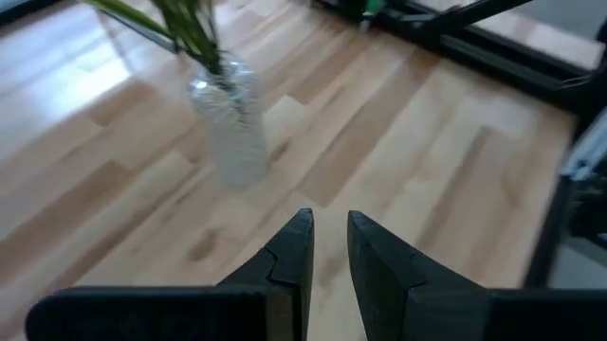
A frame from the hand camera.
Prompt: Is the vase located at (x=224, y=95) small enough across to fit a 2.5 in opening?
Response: yep

